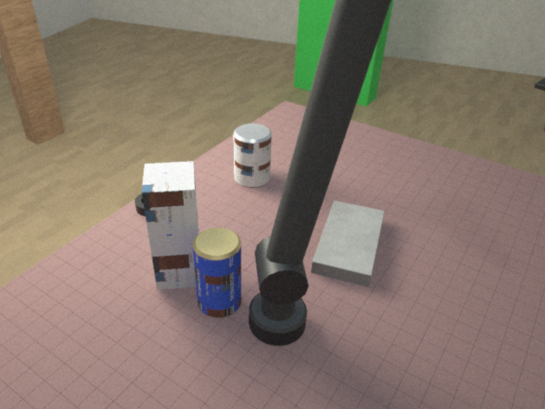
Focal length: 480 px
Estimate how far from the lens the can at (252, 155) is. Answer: ~912 mm.
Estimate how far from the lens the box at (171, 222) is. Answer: ~657 mm.
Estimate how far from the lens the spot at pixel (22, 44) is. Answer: ~2286 mm.
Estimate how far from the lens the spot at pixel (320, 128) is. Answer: ~482 mm.
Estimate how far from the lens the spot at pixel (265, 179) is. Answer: ~960 mm.
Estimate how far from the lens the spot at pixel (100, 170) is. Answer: ~2376 mm.
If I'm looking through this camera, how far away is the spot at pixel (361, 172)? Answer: ~1024 mm.
